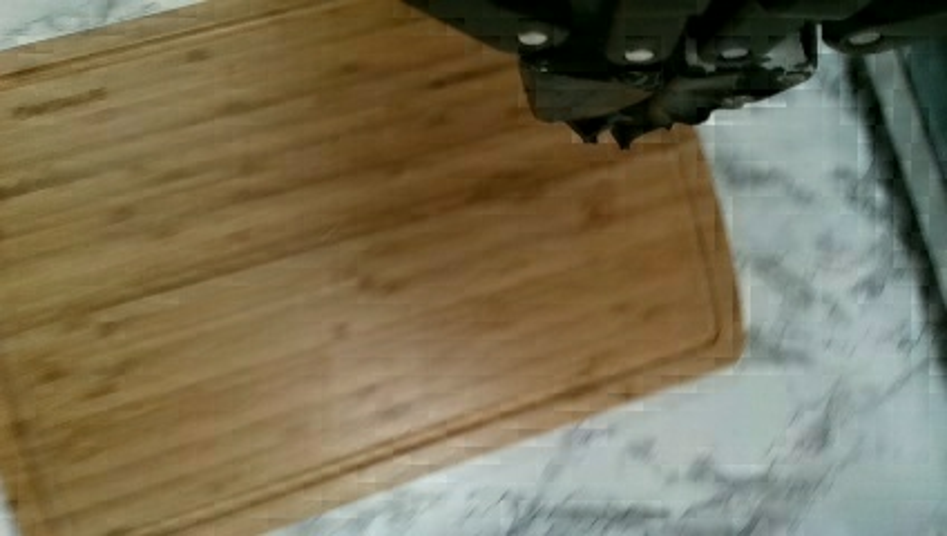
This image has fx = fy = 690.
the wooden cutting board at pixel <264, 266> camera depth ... 38 centimeters
